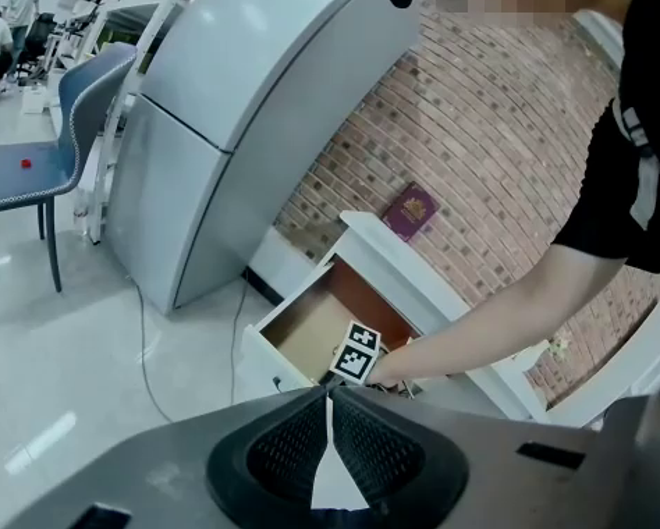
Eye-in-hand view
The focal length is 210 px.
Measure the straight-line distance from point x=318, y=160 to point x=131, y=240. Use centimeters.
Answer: 85.5 centimeters
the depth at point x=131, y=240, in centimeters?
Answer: 60.2 centimeters
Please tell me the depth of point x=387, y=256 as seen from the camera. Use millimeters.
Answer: 406 millimeters
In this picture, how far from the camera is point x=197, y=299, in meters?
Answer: 0.850 meters
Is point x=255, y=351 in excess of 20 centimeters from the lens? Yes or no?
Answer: yes
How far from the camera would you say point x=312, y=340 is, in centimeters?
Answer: 48.8 centimeters
